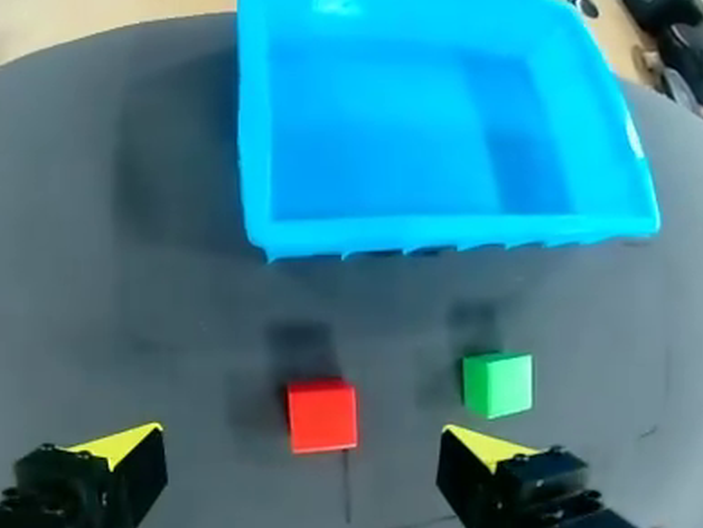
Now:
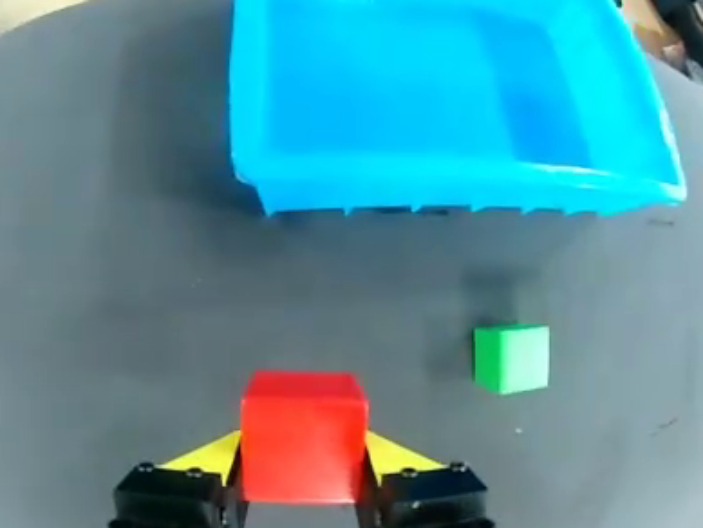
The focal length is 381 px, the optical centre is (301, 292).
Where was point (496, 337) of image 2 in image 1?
[483, 367]
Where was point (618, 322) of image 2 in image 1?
[598, 344]
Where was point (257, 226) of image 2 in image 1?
[258, 272]
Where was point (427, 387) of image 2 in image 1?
[419, 415]
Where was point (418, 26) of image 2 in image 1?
[406, 69]
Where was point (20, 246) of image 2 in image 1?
[26, 287]
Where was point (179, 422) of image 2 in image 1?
[190, 455]
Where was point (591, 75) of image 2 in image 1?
[571, 110]
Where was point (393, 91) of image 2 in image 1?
[383, 137]
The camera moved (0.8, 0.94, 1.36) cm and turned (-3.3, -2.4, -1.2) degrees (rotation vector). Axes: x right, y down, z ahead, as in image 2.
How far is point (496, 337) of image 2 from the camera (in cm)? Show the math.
Match in image 1: (483, 367)
Lens distortion: too large to triangulate
Estimated depth ≈ 16.0 cm
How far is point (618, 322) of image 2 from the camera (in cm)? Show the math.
Match in image 1: (598, 344)
Lens distortion: too large to triangulate
Estimated depth ≈ 18.5 cm
